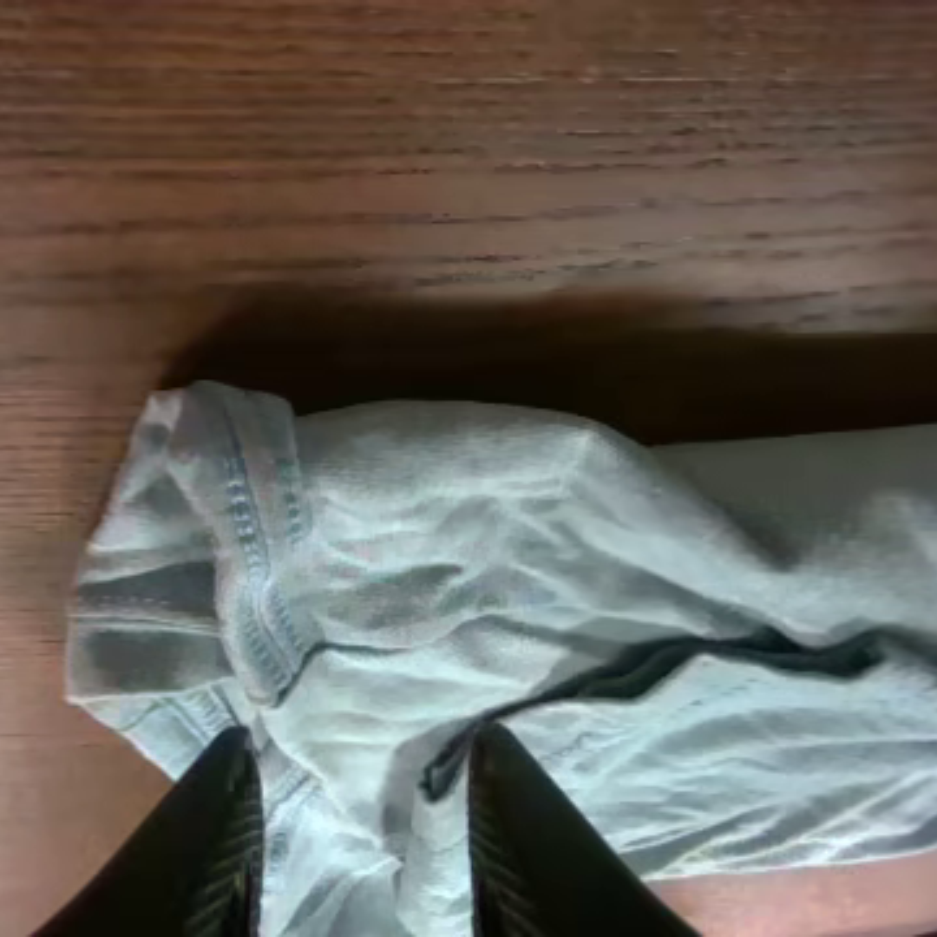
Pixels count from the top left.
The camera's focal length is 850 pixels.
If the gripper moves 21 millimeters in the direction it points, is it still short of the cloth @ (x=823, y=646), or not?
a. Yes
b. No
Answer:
a. Yes
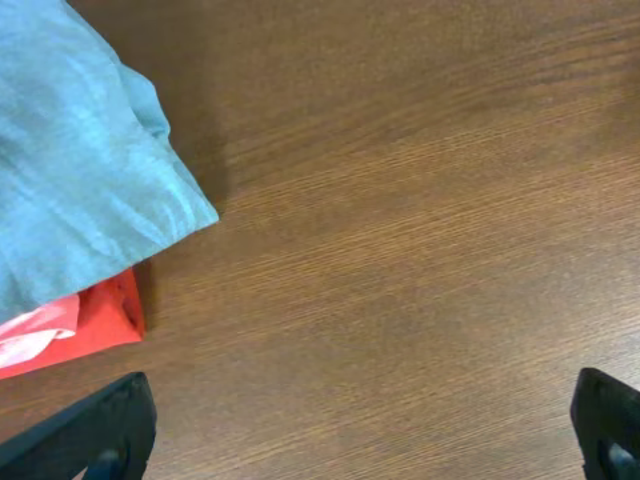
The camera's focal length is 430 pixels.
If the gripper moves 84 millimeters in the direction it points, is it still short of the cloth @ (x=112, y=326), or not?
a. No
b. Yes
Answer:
b. Yes
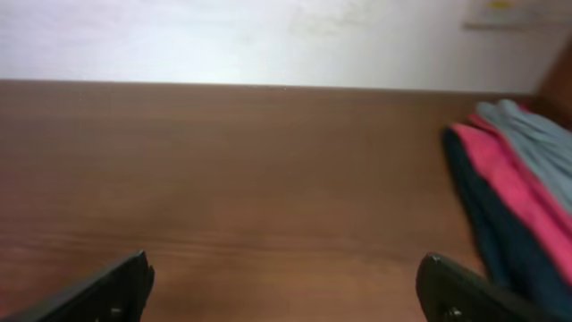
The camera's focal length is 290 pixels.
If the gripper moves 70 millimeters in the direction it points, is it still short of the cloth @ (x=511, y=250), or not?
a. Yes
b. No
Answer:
a. Yes
